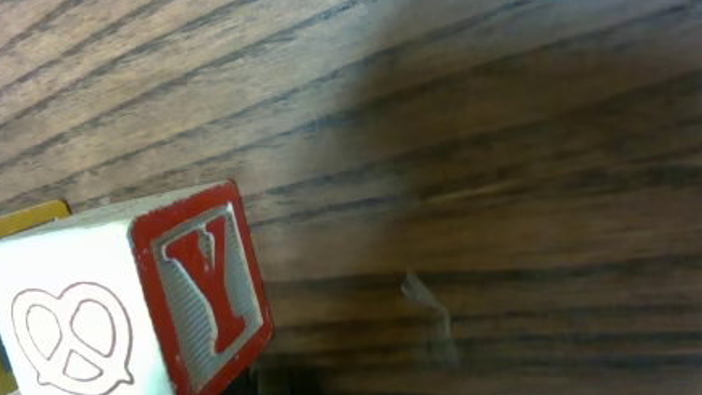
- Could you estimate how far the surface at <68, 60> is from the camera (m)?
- I'd say 0.095 m.
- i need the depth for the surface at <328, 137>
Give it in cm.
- About 8.4 cm.
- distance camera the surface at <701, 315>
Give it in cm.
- Around 7.5 cm.
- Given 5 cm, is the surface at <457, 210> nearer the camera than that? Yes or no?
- no
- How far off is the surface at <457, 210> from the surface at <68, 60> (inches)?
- Just about 3.0 in.
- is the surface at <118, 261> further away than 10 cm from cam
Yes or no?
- no
